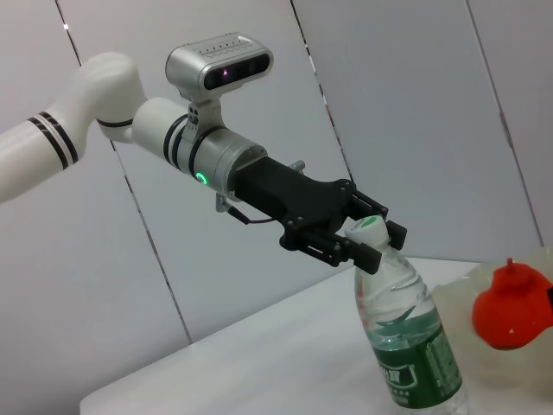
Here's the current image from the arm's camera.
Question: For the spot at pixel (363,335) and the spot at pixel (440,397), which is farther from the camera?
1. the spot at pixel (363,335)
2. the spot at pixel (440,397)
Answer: 1

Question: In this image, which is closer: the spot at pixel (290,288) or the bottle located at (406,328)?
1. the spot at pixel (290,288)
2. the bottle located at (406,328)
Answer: 2

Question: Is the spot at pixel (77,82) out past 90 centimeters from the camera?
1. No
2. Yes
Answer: 1

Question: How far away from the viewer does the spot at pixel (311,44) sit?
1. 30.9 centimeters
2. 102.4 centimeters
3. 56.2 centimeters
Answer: 2

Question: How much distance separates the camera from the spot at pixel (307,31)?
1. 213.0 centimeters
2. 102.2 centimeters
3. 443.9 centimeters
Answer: 2

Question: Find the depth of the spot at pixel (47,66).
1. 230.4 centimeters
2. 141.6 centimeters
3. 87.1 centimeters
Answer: 3

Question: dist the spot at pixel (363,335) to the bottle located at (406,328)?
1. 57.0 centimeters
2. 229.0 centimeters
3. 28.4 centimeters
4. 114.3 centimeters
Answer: 3

